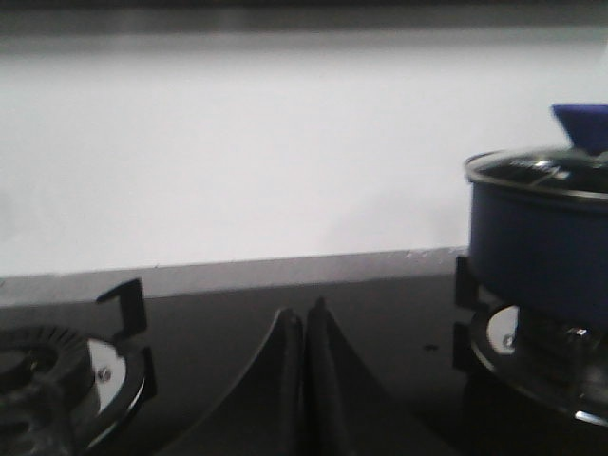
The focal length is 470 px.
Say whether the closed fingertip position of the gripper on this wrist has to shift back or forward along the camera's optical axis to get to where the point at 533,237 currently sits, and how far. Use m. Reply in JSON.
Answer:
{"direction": "forward", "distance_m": 0.181}

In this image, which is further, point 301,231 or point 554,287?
point 301,231

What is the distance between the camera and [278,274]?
1.808ft

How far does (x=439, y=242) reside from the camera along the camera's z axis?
619mm

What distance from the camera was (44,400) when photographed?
0.298m

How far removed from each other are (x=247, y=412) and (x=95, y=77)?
0.526 m

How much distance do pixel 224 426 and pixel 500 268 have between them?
0.993 ft

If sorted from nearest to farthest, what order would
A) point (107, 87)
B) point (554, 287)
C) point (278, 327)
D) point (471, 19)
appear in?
point (278, 327) → point (554, 287) → point (107, 87) → point (471, 19)

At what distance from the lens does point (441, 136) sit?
22.91 inches

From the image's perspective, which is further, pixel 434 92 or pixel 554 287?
pixel 434 92

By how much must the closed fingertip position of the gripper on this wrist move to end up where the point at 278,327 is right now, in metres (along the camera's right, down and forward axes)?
(-0.005, -0.009, -0.021)

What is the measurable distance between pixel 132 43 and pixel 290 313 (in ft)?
1.603

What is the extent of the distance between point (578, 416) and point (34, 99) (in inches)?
22.34

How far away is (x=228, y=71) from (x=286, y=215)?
0.183 m

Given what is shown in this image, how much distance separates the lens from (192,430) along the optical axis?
6.1cm

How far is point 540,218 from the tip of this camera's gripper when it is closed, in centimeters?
22.8

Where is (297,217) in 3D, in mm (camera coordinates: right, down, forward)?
(-9, 10, 588)

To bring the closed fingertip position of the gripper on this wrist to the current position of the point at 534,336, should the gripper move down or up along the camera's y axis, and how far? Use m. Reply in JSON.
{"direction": "down", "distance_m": 0.060}

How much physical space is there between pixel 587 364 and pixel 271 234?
369 mm

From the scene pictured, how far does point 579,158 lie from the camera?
1.042 feet

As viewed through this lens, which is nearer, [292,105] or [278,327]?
[278,327]

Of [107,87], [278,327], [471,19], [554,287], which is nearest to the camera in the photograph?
[278,327]

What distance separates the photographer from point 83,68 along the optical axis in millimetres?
509

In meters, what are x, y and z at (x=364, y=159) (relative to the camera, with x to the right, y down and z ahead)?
(0.074, -0.062, 0.577)

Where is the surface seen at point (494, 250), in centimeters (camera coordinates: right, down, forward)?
(13.3, 2.9, 33.0)

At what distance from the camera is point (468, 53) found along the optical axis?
0.563 m

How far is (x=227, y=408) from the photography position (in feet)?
0.221
